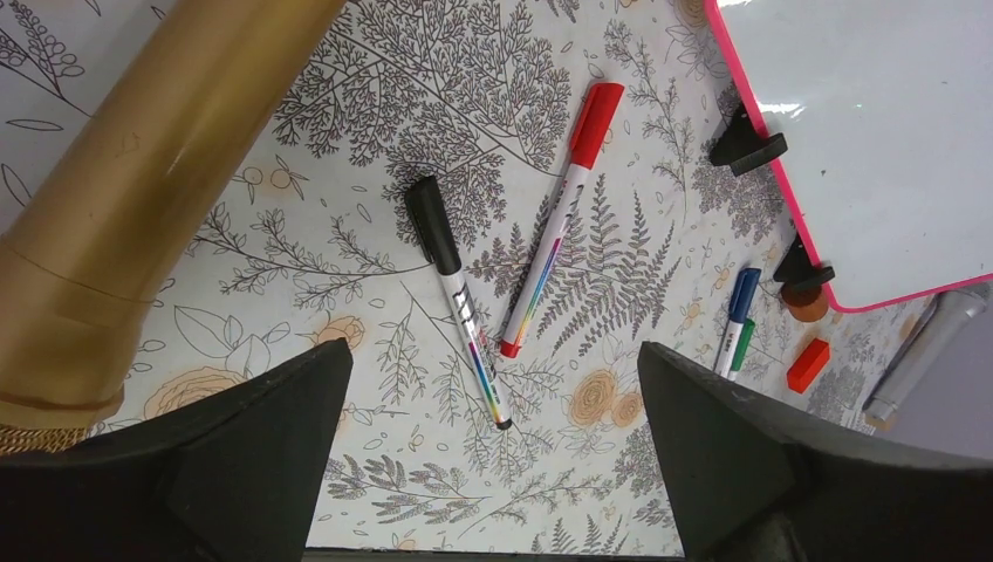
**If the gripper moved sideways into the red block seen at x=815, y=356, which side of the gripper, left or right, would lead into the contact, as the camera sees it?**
Right

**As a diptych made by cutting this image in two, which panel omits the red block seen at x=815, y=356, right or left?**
Left

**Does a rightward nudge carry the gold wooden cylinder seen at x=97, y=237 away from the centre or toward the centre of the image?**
Toward the centre

